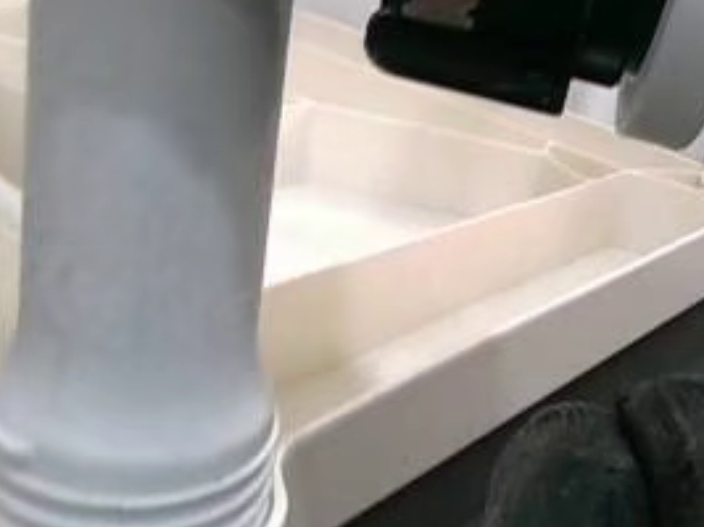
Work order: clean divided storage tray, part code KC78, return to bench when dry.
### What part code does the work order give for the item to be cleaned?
The part code is KC78.

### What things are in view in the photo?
A cream tray with compartments, a grey tube-like part with a ribbed end, a black and grey part, and two dark rounded tips are in view.

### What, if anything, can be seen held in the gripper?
Nothing can be seen held in the gripper.

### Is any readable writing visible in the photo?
No, none

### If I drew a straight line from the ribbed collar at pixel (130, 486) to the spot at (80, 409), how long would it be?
1.5 cm

